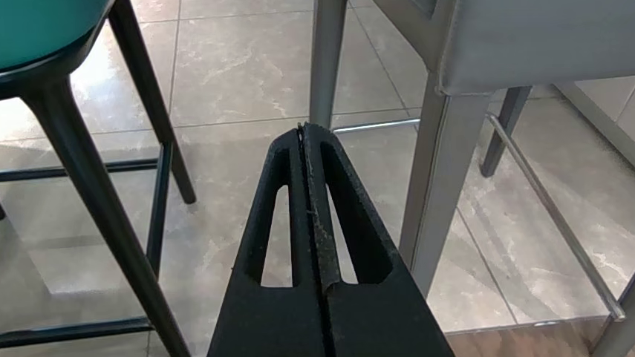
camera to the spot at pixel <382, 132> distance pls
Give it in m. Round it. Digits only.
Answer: 1.3
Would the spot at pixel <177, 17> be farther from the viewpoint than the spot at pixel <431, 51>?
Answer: Yep
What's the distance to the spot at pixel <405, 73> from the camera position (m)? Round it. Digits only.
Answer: 1.5
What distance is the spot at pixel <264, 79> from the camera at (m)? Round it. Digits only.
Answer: 1.4
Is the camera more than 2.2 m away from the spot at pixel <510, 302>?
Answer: Nope
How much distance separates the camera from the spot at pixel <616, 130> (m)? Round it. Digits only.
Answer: 1.2
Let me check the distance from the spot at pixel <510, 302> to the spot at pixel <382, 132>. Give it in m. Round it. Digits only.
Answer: 0.5
